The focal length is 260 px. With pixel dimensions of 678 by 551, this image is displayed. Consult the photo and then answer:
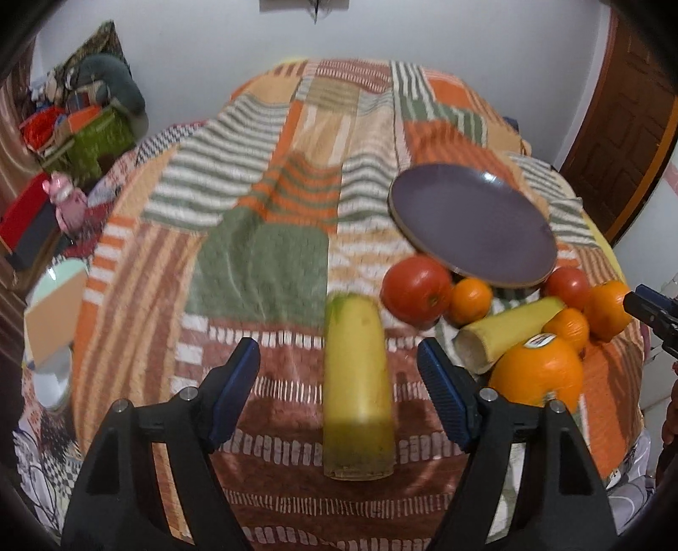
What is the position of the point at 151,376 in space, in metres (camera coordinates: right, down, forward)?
(-0.126, 0.069, 0.131)

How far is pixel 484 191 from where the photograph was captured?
0.890ft

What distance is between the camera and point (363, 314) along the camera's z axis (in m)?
0.149

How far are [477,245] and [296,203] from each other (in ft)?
0.596

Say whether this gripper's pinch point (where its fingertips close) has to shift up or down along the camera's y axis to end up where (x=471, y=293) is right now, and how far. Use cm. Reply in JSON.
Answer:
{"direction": "up", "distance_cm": 2.1}

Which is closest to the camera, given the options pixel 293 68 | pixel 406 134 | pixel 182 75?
pixel 406 134

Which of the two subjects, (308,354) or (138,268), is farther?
(138,268)

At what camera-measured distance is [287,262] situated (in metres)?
0.195

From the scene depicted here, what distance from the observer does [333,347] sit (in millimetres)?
140

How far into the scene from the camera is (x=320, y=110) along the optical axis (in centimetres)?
38.9

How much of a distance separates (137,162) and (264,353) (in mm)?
847

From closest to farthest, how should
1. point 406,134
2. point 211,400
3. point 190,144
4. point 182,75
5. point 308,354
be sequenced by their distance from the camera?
point 211,400, point 308,354, point 190,144, point 406,134, point 182,75

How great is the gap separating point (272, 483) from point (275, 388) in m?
0.060

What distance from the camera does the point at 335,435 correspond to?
0.358 feet

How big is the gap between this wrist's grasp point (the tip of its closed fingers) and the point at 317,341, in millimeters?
34

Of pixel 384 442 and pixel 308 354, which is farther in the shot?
pixel 308 354

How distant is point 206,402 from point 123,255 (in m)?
0.216

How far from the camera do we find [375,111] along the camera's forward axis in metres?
0.375

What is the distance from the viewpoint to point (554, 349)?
9.8cm

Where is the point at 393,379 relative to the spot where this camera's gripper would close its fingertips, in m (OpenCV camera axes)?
(0.033, 0.029, 0.017)

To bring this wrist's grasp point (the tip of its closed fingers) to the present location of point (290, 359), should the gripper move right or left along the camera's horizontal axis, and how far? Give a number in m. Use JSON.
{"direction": "left", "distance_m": 0.030}

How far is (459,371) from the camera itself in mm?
85

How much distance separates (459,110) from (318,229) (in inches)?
17.75

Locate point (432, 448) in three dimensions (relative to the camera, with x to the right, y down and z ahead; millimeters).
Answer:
(50, 95, 112)

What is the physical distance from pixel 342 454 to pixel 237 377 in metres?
0.064

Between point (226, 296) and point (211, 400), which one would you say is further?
point (226, 296)

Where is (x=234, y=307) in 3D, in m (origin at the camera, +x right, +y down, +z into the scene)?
(-0.074, 0.024, 0.170)
